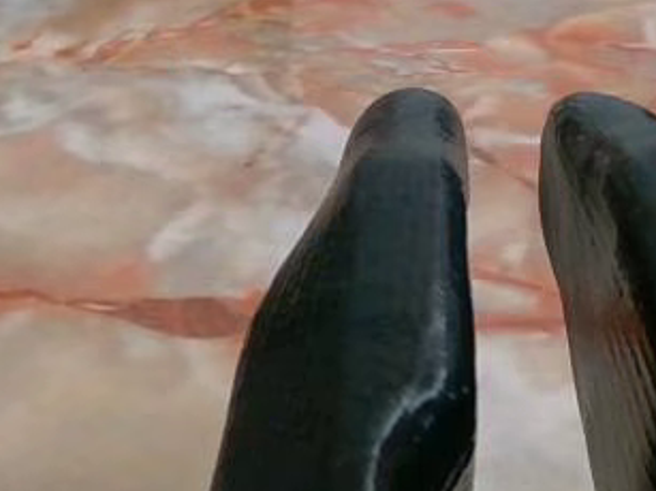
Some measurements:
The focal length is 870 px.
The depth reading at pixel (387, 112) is 9.2 centimetres.
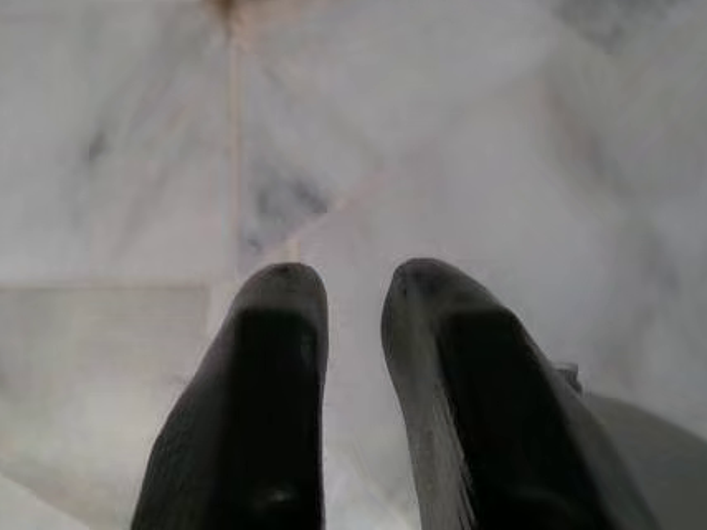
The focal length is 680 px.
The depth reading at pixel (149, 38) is 76.4 centimetres.
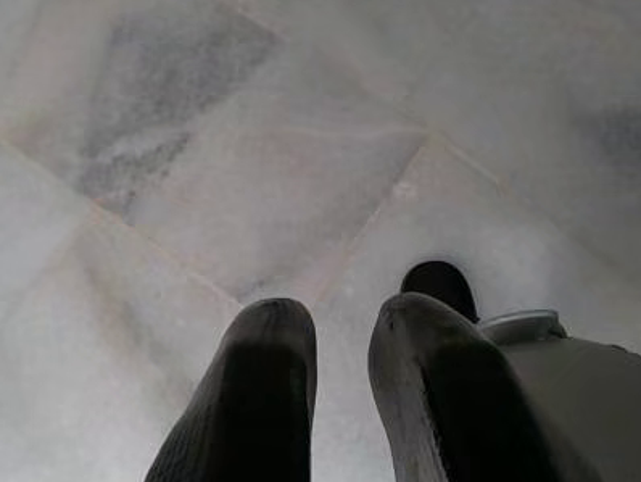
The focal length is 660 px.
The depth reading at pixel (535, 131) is 64.5 centimetres.
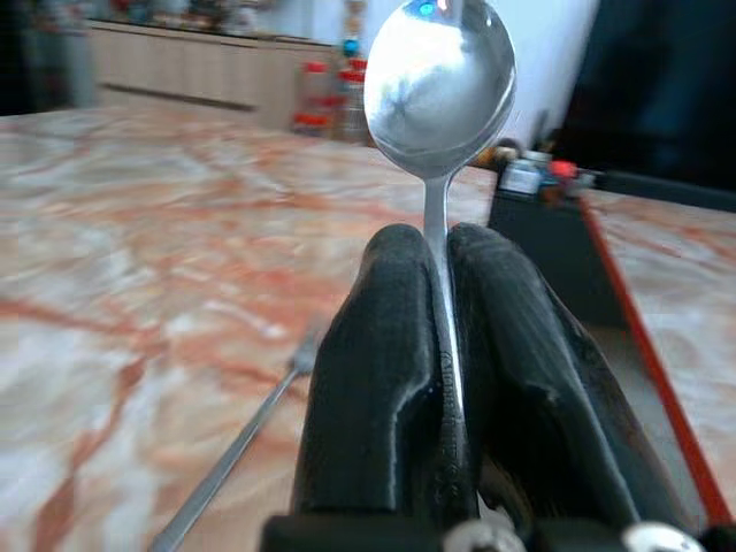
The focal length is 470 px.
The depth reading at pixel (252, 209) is 58.3 centimetres.
